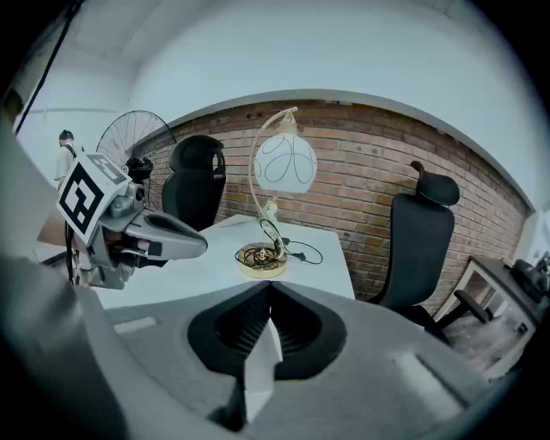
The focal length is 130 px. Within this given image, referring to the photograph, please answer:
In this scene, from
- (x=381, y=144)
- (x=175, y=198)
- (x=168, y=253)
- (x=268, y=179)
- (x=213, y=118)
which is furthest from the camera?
(x=213, y=118)

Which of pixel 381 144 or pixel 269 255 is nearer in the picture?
pixel 269 255

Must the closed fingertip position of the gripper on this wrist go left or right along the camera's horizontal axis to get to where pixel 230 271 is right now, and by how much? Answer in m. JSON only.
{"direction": "left", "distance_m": 0.114}

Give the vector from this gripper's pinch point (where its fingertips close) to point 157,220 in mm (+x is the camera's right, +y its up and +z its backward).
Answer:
(-158, 50, -42)

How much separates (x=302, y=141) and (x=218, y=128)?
85.3cm

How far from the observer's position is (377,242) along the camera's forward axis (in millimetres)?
632

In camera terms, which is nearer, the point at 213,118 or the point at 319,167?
the point at 319,167

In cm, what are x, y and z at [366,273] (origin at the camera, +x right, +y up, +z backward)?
(58.6, -35.5, -69.4)

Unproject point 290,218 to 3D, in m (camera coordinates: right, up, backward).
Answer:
(0.097, -0.004, -0.766)

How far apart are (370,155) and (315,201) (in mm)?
380

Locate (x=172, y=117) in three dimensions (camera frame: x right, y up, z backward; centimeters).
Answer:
(-80.5, 79.6, -71.5)

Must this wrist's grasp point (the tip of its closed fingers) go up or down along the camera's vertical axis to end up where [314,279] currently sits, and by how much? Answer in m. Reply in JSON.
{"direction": "down", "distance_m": 0.117}

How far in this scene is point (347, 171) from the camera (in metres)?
0.601

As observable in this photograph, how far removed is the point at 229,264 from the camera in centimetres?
36.5

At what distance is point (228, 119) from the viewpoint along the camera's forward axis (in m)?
0.727

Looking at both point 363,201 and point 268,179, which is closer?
point 268,179

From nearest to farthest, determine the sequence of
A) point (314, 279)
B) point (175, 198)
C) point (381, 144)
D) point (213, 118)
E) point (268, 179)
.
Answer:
point (268, 179)
point (314, 279)
point (175, 198)
point (381, 144)
point (213, 118)

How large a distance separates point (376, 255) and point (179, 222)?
0.922 meters

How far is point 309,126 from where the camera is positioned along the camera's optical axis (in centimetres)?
59.8

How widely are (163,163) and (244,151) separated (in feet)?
3.419

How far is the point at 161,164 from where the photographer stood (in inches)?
42.99

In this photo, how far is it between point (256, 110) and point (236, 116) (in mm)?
144

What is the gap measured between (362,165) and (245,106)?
30.34 inches

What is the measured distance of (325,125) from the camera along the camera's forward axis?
57.1 cm

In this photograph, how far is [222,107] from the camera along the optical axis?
0.641m

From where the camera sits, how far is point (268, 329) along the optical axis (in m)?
0.196

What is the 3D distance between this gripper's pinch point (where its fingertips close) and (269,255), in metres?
0.263
